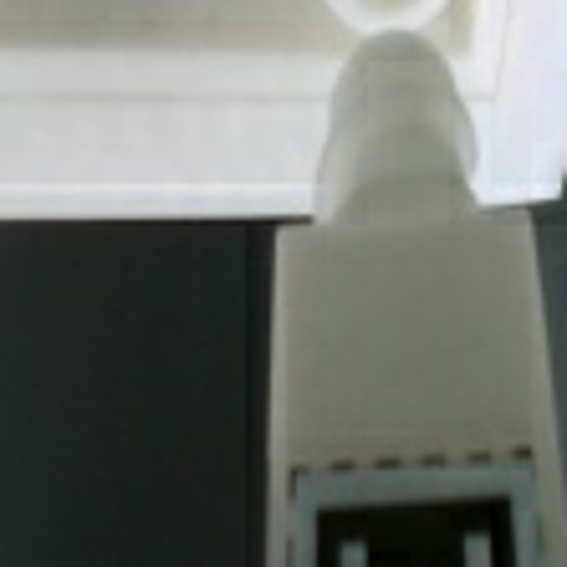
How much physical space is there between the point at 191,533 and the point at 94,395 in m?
0.056

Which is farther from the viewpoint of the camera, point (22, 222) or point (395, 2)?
point (22, 222)

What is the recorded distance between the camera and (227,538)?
30.8 centimetres

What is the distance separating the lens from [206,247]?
239 millimetres

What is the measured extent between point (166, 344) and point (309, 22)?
0.333ft

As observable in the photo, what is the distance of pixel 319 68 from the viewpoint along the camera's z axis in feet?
0.570

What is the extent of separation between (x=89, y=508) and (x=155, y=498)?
23mm

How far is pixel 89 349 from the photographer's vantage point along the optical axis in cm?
25.9

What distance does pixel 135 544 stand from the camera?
309 mm

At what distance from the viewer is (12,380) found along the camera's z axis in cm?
26.5

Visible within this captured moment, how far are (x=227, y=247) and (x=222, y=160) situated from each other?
0.056 metres

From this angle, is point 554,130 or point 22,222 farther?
point 22,222

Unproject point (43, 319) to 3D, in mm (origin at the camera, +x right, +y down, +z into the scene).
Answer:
(-71, 6, 252)

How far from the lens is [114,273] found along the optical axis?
0.244 meters

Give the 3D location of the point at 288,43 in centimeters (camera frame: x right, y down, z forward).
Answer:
(0.1, -2.9, 17.3)

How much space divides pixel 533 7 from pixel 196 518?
0.589ft

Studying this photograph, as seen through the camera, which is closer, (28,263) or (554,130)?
(554,130)

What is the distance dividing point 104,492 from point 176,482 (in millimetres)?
25

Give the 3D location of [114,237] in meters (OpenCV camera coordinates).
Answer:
(-0.047, -0.007, 0.237)

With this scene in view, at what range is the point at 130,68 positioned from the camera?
0.174 metres

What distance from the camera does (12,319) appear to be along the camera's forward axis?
252 mm
